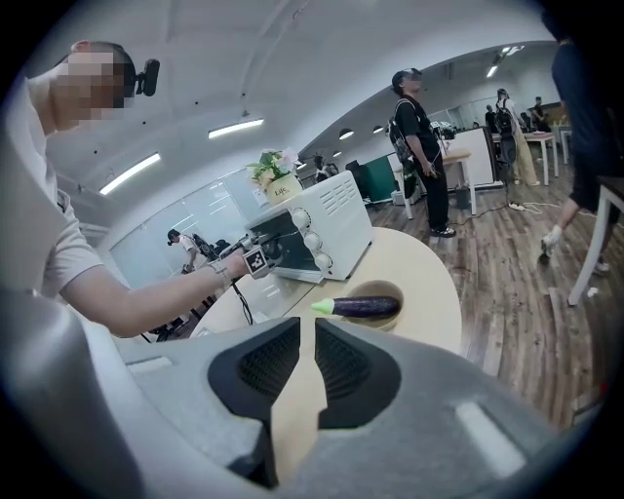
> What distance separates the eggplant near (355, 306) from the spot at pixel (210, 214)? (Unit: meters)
They're about 4.041 meters apart.
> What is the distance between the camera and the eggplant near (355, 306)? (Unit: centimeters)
It's roughly 24.3 centimeters from the lens.
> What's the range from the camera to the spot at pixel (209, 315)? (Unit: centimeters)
It's roughly 62.3 centimeters from the lens.
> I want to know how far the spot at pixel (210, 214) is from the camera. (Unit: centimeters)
The depth is 327.2 centimeters.
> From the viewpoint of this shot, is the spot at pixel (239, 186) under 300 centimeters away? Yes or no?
No.
